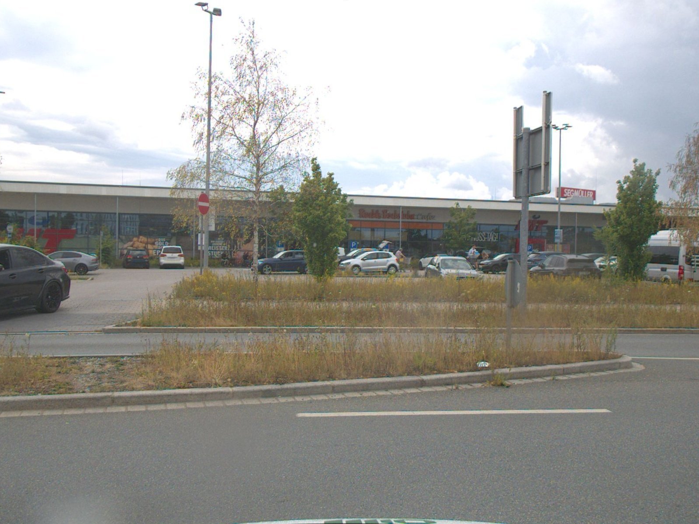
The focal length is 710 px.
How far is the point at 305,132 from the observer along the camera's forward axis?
71.7 feet

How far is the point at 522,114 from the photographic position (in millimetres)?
16510

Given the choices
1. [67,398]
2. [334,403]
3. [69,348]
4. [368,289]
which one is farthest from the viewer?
[368,289]

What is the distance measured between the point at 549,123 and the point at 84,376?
10964 millimetres

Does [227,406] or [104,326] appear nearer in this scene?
[227,406]

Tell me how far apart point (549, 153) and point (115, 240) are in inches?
2154

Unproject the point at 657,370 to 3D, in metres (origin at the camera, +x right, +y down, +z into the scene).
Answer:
(3.96, 1.33, 9.13)

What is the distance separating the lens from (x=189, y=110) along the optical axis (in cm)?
2148

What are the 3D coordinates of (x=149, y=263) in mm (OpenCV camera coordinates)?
(-15196, 90, 53423)

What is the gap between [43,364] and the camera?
8.03 meters

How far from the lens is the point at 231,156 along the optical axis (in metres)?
22.7

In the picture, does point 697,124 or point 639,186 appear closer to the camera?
point 697,124

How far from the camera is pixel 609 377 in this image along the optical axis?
27.9 feet

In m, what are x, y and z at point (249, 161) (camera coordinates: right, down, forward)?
(-3.07, -2.93, 21.50)

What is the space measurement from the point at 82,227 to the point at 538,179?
180 ft

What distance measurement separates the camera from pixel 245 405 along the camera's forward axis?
6.70 meters

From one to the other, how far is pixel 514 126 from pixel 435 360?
9.90m

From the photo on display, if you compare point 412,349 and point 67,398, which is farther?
point 412,349

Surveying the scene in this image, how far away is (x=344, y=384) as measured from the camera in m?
7.22

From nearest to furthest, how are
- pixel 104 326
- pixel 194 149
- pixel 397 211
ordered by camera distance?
pixel 104 326
pixel 194 149
pixel 397 211

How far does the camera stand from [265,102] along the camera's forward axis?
69.4ft

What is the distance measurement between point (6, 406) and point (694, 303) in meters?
16.1

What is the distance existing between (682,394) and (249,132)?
15.7 metres
